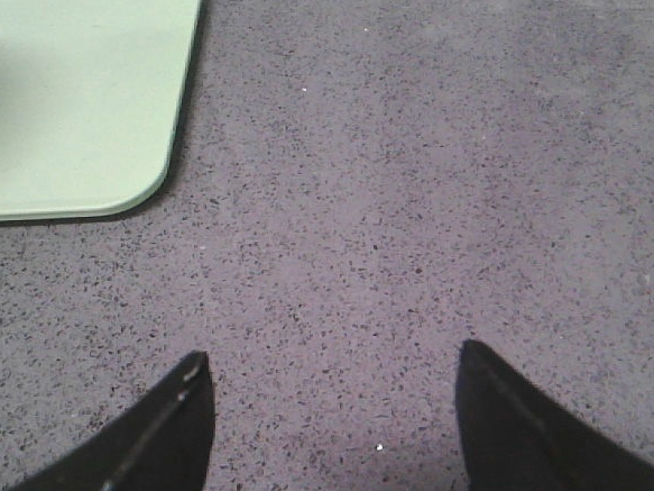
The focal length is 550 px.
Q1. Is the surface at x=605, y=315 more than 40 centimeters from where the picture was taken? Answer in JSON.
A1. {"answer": false}

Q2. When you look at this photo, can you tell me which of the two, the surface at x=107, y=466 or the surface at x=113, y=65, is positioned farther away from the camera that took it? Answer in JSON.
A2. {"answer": "surface at x=113, y=65"}

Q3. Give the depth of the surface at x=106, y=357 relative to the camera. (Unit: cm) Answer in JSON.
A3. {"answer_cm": 26.6}

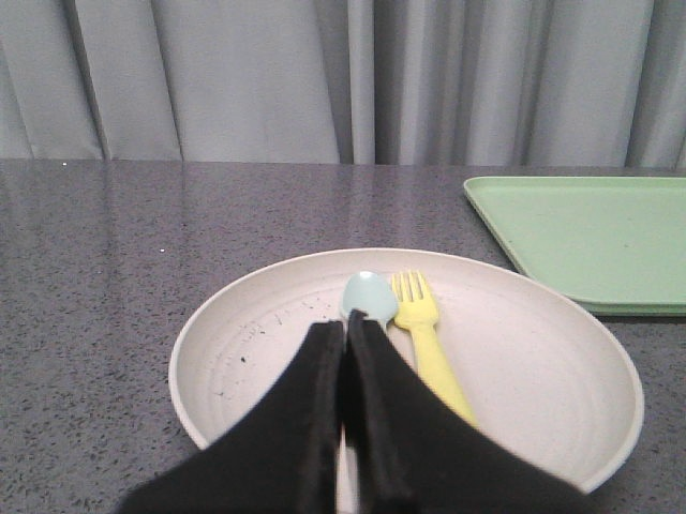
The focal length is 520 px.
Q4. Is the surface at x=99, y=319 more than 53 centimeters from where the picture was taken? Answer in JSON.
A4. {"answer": false}

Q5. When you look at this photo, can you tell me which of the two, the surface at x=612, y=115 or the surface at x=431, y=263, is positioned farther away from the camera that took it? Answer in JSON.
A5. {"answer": "surface at x=612, y=115"}

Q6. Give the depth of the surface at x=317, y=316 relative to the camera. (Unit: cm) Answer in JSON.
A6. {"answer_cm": 30.5}

